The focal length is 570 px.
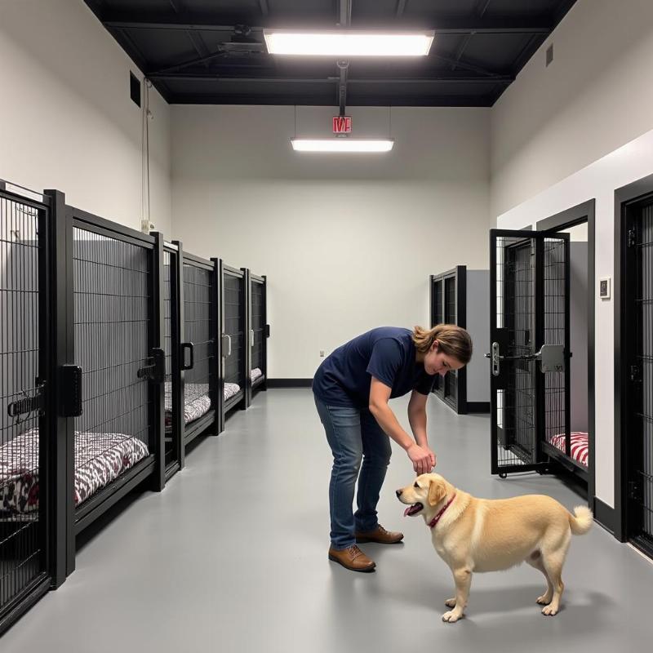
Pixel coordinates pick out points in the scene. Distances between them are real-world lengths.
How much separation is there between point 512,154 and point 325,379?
21.2ft

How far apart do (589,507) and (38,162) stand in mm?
5188

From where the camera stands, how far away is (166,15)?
252 inches

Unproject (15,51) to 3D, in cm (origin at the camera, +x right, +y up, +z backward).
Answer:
(-257, 228, -473)

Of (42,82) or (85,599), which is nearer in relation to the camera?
(85,599)

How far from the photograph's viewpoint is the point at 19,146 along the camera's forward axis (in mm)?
4820

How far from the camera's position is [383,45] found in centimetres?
534

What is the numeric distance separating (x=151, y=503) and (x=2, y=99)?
3.41 metres

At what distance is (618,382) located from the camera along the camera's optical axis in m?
3.10

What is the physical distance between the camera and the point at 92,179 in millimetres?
6293

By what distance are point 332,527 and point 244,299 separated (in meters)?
4.68

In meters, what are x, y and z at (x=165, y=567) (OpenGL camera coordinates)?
(-0.78, -1.16, -2.75)

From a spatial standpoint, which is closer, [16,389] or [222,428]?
[16,389]

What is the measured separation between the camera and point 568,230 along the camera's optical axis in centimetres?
574

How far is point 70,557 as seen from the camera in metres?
2.65

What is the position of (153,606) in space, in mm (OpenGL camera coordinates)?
(-725, -1169, -2385)

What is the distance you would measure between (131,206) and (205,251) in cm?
187

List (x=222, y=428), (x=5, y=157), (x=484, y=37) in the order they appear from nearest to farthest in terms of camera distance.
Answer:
(x=5, y=157) → (x=222, y=428) → (x=484, y=37)

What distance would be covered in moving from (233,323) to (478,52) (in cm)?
471

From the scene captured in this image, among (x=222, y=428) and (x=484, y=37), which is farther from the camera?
(x=484, y=37)

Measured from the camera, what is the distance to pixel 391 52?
545 cm

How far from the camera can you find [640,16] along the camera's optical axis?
183 inches

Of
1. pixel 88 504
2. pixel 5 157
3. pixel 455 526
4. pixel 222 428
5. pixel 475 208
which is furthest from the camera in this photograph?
pixel 475 208
